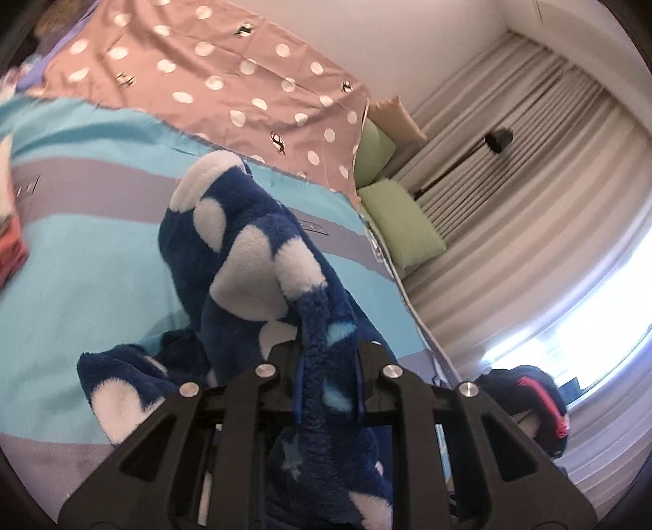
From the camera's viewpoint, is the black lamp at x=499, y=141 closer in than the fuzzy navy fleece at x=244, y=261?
No

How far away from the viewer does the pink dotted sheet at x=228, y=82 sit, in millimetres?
702mm

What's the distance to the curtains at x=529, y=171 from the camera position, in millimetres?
1001mm

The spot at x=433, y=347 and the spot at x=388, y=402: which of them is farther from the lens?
The spot at x=433, y=347

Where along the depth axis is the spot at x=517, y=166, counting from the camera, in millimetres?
1020mm

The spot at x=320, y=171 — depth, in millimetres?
1028mm

